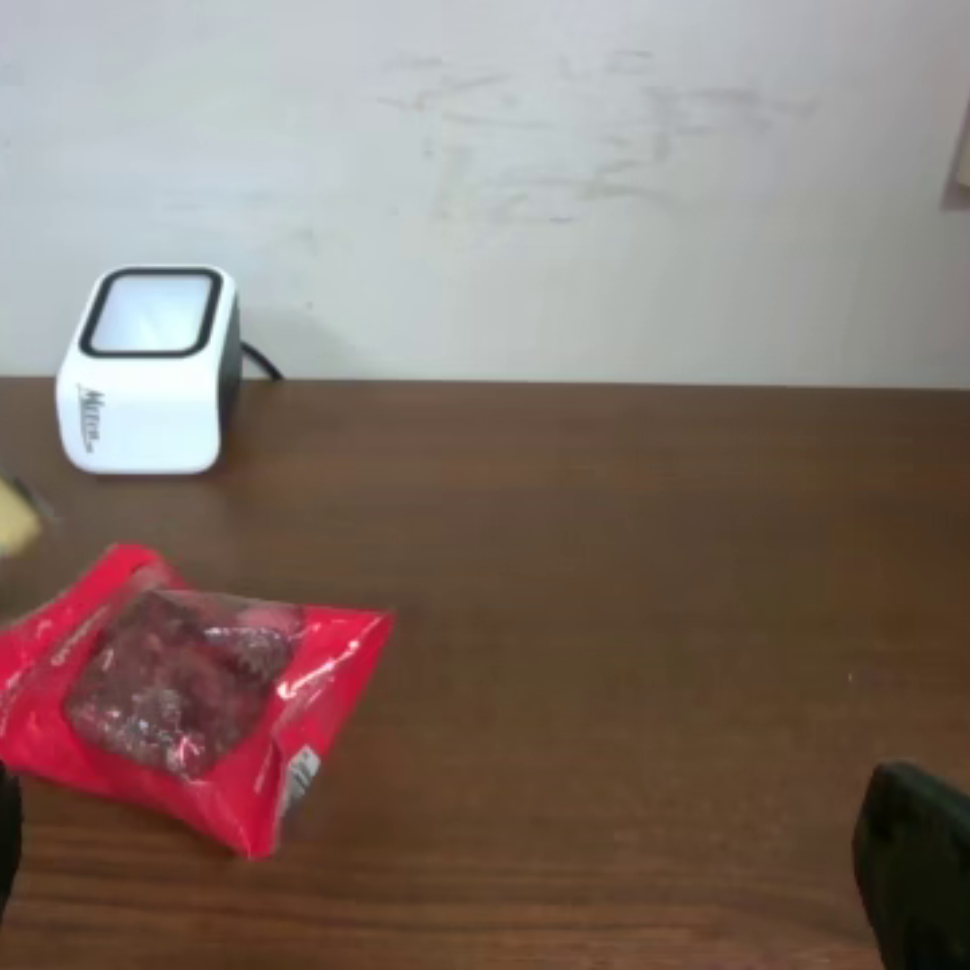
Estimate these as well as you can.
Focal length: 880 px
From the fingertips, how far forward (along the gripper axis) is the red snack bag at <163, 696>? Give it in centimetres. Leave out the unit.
16.1
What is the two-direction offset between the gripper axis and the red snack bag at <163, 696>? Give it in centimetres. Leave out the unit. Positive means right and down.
(-9.1, 11.4)
